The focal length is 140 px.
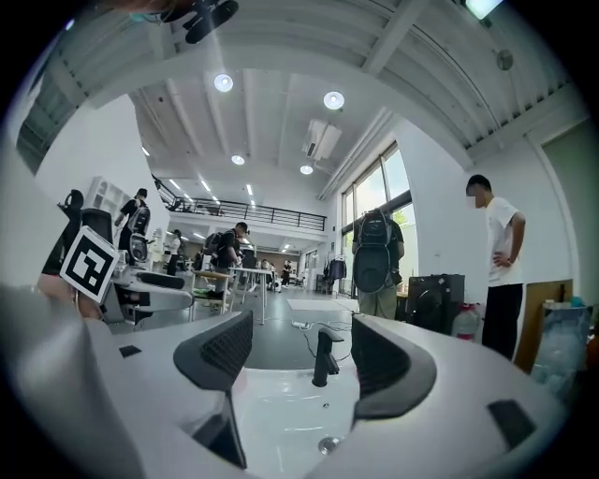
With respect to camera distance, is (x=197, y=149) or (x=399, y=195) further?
(x=197, y=149)

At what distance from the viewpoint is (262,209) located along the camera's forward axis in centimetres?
662.7

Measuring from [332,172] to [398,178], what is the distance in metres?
3.16

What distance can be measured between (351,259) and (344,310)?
2.38 metres

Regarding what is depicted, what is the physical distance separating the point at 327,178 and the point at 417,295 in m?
7.00

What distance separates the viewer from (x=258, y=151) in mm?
5939

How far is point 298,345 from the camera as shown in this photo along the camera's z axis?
1.36m

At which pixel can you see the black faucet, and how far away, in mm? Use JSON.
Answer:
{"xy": [322, 357], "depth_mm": 317}

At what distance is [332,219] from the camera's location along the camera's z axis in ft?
20.82

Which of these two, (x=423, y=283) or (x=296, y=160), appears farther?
(x=296, y=160)

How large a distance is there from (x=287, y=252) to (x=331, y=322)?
5334mm

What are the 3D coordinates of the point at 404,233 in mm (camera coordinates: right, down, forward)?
(2499, -219, 2916)

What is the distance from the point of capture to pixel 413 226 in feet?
8.84

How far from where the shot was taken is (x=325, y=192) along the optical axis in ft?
21.90

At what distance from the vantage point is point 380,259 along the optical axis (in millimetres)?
1220

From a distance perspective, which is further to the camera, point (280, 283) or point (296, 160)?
point (296, 160)

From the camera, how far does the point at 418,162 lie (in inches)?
85.85

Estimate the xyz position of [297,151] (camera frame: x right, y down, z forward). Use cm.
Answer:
(-12.0, -408.5, 565.8)

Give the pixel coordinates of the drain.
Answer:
[328, 445]
